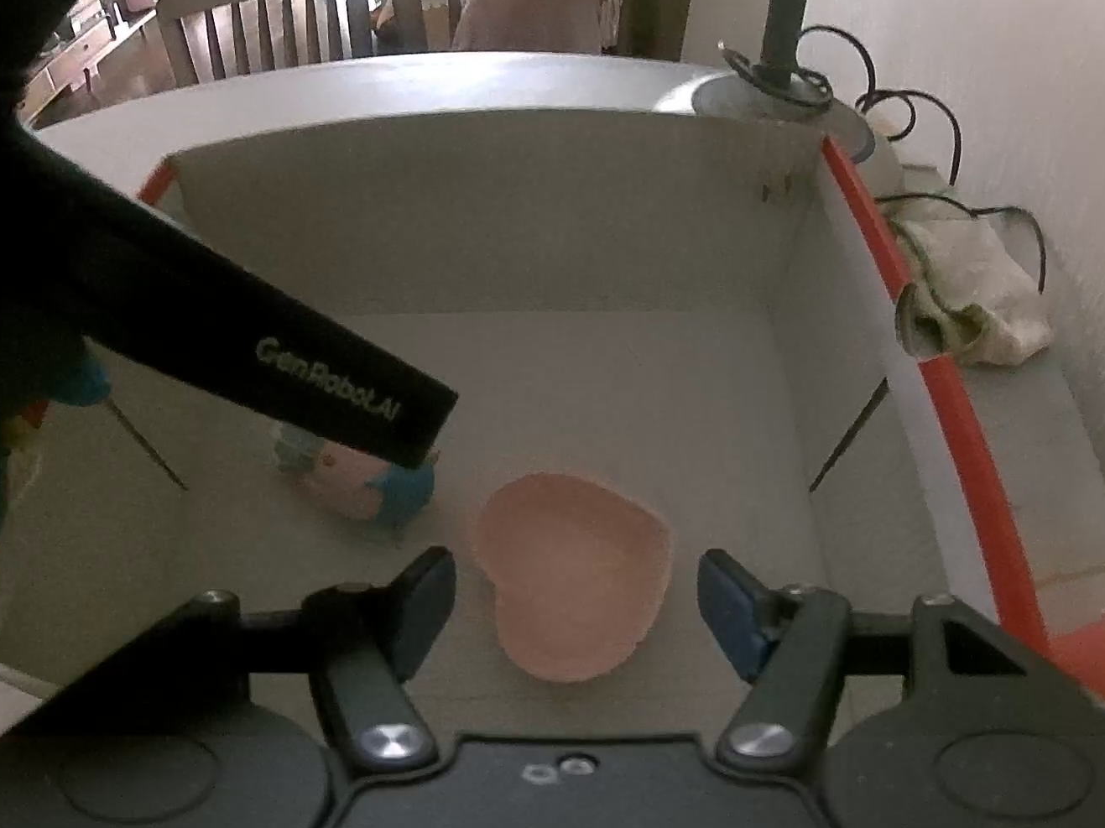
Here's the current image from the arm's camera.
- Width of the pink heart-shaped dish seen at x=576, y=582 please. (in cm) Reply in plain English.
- About 6.6 centimetres across.
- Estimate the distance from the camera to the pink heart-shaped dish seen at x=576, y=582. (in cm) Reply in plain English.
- Depth: 20.1 centimetres.
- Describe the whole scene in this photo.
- A dark gripper reaches into an open, pale box with red along its edges, which sits on a round table. Inside the box are a pink item and a small pink and blue object, while another dark arm with lettering on it extends in from the left. Beyond the box are a lamp-like stand with a black cable, some pale bunched fabric and the slatted back of a chair.
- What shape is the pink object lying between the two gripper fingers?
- A rounded heart
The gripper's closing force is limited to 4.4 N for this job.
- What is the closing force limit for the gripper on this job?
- The gripper's closing force is limited to 4.4 N.
